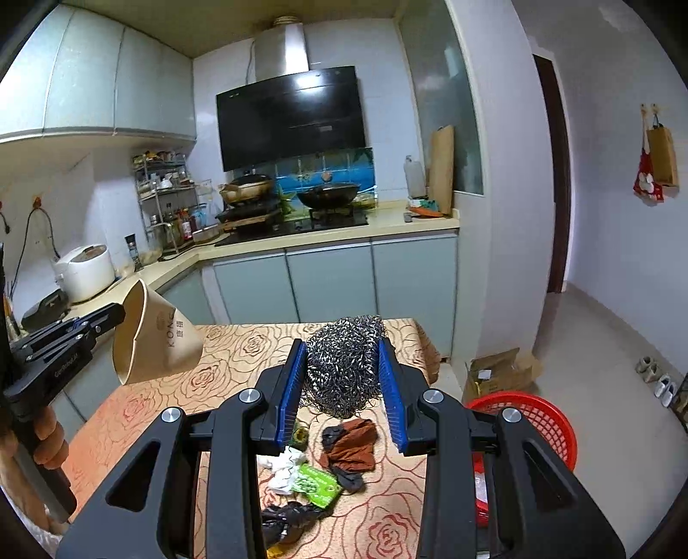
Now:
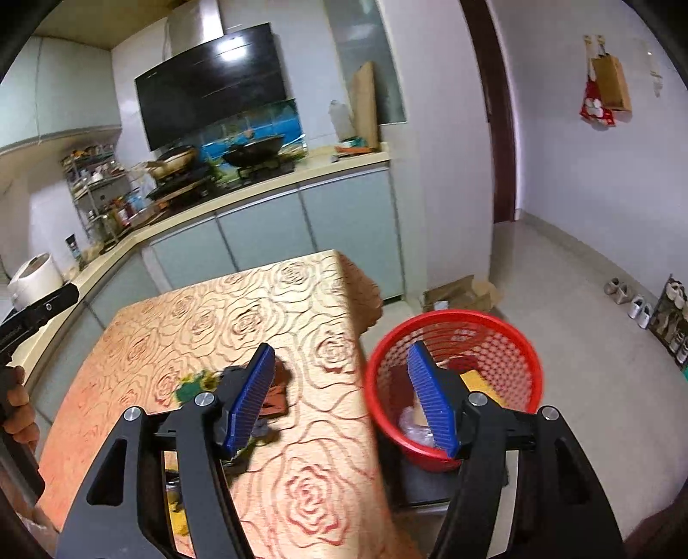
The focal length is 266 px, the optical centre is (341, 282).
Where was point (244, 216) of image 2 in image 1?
[314, 259]
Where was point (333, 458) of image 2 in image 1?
[412, 509]
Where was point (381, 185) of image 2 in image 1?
[448, 252]
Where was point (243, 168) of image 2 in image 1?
[316, 210]
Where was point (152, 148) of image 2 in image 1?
[225, 169]
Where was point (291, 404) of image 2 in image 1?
[377, 462]
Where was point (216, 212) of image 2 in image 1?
[287, 250]
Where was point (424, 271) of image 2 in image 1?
[475, 341]
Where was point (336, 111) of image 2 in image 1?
[410, 168]
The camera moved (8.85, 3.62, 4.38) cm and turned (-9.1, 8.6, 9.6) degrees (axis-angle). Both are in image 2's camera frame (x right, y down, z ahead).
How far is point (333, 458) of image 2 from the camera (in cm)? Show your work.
Same point in image 1: (412, 509)
Lens distortion: too large to triangulate
Depth by eye ≈ 20.6 cm
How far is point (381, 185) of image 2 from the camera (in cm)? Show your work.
Same point in image 1: (448, 252)
Lens distortion: too large to triangulate
Depth by eye ≈ 105.5 cm
